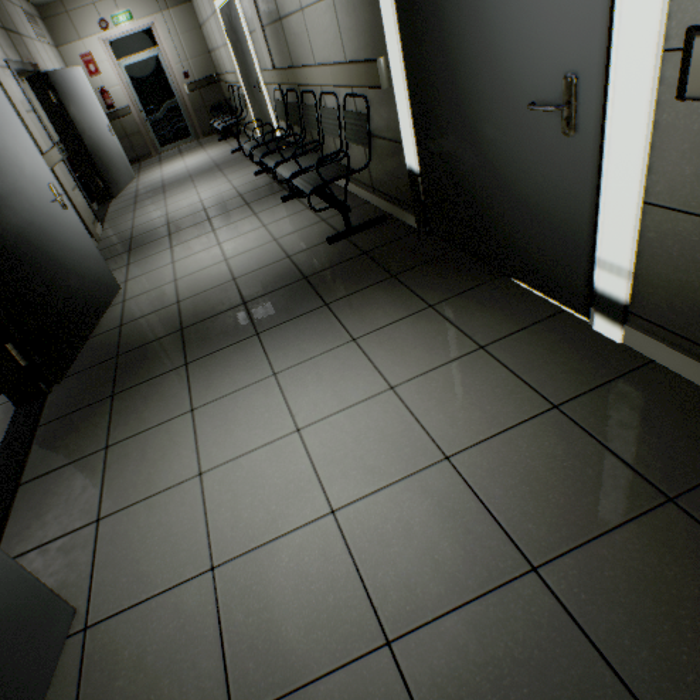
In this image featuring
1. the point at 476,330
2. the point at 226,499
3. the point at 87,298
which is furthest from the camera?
the point at 87,298

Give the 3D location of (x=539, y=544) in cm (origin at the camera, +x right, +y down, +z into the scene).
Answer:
(60, 62, 151)

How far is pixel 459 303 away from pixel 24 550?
8.27 ft

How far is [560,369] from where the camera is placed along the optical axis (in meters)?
2.10

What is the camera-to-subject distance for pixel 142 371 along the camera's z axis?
2923 mm

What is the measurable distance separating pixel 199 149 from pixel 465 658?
10.7 meters

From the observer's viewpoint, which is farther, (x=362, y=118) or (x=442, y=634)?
(x=362, y=118)

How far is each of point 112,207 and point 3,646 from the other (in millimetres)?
7509

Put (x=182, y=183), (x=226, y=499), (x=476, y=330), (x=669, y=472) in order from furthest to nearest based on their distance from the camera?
(x=182, y=183)
(x=476, y=330)
(x=226, y=499)
(x=669, y=472)

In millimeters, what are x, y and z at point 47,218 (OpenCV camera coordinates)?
(-2346, -1015, 3307)

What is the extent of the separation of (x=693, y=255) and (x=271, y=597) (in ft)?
6.17

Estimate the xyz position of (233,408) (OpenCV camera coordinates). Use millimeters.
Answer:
(-638, 316, 2401)

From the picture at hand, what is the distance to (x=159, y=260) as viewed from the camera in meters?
4.62

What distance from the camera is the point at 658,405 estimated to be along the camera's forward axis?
1836 mm

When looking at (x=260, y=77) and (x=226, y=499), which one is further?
(x=260, y=77)

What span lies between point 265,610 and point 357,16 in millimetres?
3584

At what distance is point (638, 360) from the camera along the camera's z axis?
6.69 feet

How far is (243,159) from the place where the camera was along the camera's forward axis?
761 cm

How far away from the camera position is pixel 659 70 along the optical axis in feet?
4.98

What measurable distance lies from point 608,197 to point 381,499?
57.8 inches

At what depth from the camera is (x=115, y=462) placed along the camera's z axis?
228 centimetres

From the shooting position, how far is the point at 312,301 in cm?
312

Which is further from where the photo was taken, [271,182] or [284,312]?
[271,182]
